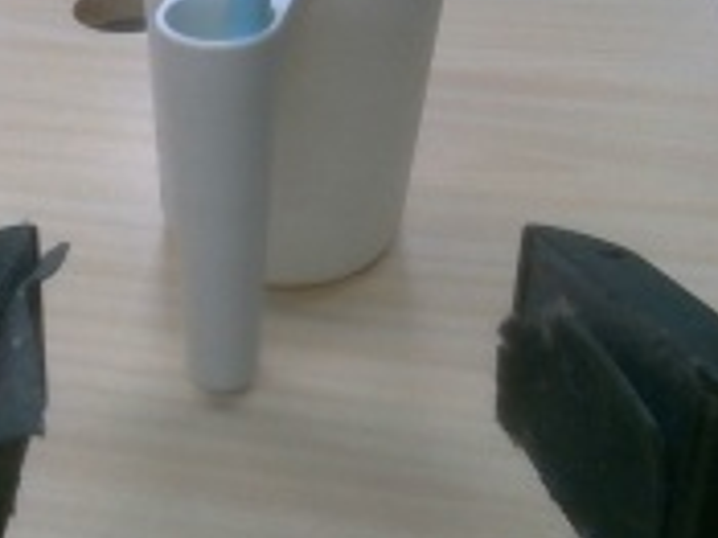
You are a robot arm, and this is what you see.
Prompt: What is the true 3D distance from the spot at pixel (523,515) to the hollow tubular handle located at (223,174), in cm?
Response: About 10.1 centimeters

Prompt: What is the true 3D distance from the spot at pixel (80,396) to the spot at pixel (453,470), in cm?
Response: About 9.1 centimeters

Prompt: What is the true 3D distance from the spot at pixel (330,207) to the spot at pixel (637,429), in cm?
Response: About 15.6 centimeters

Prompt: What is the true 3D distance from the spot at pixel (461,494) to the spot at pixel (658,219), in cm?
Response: About 12.3 centimeters

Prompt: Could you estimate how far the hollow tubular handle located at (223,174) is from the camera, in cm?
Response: About 16.9 centimeters

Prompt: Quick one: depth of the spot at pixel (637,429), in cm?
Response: About 8.1 centimeters

